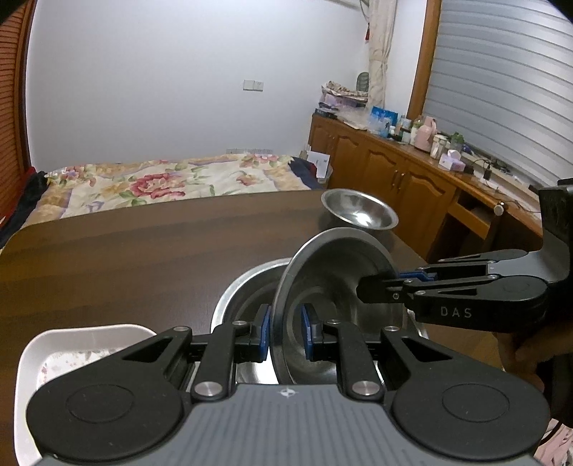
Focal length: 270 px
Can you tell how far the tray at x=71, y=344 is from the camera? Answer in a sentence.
The camera is separated from the tray at x=71, y=344 by 0.161 metres.

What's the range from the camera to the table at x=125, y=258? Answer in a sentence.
In this image, the depth of the table at x=125, y=258 is roughly 0.303 metres.

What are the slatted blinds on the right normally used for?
Blocking light and giving privacy

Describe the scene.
A black gripper is holding a metal bowl over a dark brown table, with other dishes nearby. Behind it are a floral cloth, a cluttered wooden cabinet and a plain white board on the wall. A hand is visible at the right edge.

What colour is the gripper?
Black

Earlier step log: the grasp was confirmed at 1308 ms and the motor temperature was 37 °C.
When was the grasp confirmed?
The grasp was confirmed at 1308 ms.

